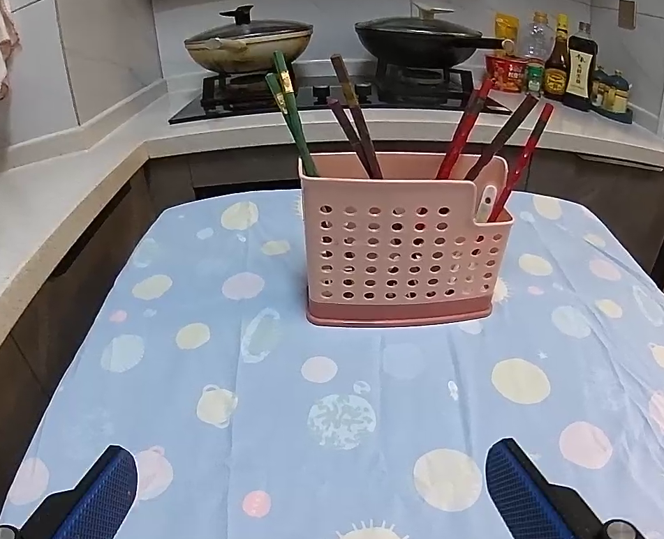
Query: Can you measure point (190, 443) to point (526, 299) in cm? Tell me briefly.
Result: The real-world distance between point (190, 443) and point (526, 299) is approximately 35.7 centimeters.
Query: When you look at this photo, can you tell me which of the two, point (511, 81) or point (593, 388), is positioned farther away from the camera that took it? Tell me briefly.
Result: As for point (511, 81) and point (593, 388), the farther away is point (511, 81).
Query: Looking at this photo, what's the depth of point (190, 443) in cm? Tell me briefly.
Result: The range from the camera to point (190, 443) is 28.7 centimeters.
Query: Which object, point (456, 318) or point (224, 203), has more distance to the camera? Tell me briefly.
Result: Of point (456, 318) and point (224, 203), the more remote from the camera is point (224, 203).
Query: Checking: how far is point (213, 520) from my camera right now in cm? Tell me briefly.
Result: The camera is separated from point (213, 520) by 23.7 centimeters.
